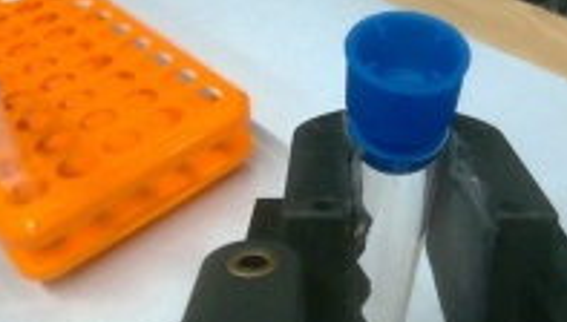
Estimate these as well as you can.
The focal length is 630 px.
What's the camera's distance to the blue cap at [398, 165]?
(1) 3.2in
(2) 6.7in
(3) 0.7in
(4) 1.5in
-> (1)
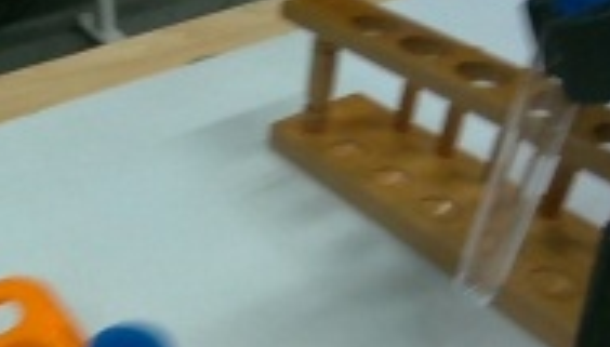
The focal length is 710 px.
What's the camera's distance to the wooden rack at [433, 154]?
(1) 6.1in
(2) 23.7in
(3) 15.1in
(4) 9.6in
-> (3)
